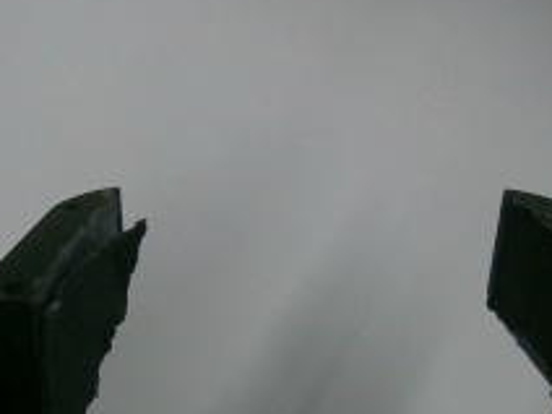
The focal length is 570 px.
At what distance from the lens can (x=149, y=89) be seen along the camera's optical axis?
0.243m

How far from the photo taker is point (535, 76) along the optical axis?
0.258 meters

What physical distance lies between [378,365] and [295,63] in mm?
138

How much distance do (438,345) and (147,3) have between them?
205 mm

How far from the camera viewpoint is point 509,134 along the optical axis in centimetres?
23.9

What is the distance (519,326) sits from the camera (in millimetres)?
92

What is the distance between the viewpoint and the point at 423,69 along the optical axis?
10.13 inches

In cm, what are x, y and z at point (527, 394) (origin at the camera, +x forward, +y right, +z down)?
(18.2, 7.9, 5.9)

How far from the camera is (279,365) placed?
7.18 inches

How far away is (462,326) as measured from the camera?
19.3cm

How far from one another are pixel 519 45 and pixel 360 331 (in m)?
0.167

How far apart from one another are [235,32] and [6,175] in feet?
0.397

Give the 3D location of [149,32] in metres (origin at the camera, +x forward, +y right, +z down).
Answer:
(0.262, -0.060, -0.082)

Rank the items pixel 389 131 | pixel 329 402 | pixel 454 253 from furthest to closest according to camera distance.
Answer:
1. pixel 389 131
2. pixel 454 253
3. pixel 329 402

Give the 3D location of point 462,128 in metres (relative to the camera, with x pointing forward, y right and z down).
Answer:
(0.240, 0.078, -0.033)

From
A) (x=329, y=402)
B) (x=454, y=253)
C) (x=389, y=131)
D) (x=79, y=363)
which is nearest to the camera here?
(x=79, y=363)

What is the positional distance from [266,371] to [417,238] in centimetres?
7.4

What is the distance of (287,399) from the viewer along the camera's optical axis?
17.7 cm

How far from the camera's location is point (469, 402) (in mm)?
180

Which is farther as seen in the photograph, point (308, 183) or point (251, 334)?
point (308, 183)

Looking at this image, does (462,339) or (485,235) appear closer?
(462,339)

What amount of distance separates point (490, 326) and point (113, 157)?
0.152 meters

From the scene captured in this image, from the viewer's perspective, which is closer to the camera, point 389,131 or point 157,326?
point 157,326
